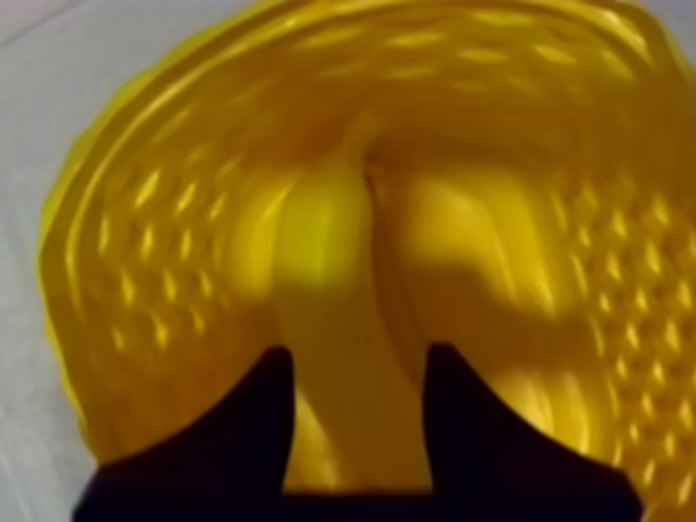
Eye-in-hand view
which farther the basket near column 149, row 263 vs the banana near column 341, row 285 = banana
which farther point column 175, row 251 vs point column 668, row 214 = point column 175, row 251
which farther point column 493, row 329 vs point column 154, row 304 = point column 493, row 329
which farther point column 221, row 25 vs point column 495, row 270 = point column 495, row 270
